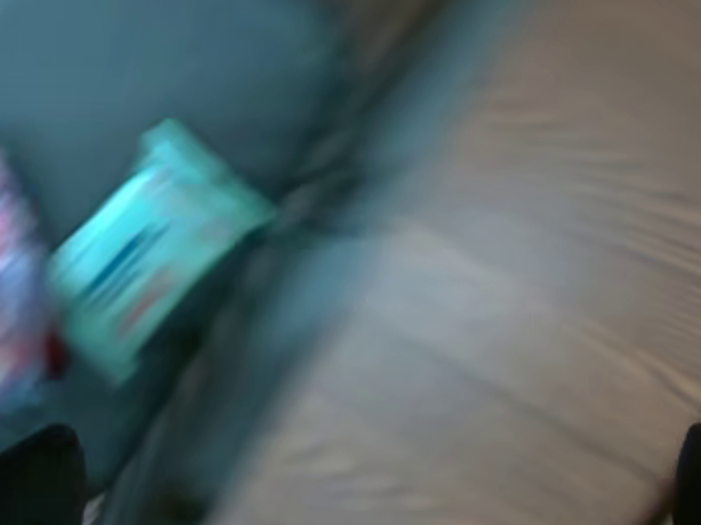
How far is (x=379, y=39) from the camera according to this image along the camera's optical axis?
17.35 inches

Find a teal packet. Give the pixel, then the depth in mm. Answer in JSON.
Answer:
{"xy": [139, 246], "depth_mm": 394}

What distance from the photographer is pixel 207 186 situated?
0.407 m

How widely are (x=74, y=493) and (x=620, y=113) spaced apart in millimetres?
474

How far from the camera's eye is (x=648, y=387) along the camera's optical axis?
48.4cm

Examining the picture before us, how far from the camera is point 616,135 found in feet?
1.577

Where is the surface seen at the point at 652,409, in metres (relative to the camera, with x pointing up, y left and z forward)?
(-0.107, -0.222, 0.484)

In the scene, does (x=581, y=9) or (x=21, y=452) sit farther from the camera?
(x=581, y=9)

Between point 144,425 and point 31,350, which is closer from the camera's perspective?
point 31,350

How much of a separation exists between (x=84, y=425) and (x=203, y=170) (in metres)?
0.174

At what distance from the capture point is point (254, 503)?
45.8 centimetres

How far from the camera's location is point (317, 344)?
46.1 cm

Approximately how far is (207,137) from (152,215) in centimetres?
6.7

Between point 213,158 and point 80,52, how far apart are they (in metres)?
0.108

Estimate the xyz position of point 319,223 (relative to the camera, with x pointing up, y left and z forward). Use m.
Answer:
(0.027, 0.020, 0.451)

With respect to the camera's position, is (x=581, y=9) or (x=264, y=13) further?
(x=581, y=9)

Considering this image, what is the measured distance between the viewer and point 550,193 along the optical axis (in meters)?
0.475

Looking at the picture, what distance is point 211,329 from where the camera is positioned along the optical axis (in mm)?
428
